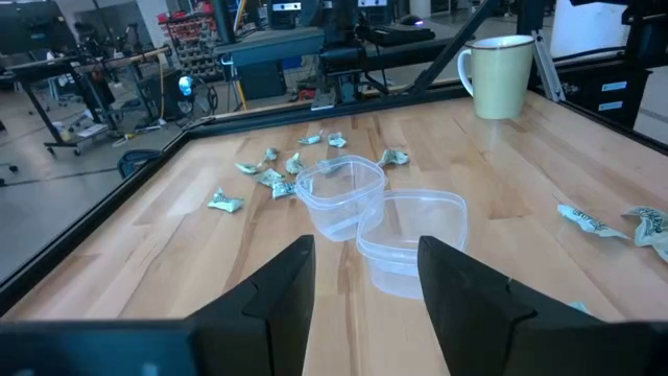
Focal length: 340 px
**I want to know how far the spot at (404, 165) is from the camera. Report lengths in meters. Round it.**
About 0.36 metres

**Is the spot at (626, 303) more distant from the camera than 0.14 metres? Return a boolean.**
True

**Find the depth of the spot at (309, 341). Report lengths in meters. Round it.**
About 0.21 metres

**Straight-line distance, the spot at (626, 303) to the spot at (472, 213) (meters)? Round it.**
About 0.11 metres

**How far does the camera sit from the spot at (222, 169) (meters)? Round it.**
About 0.42 metres

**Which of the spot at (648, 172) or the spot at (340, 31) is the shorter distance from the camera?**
The spot at (648, 172)

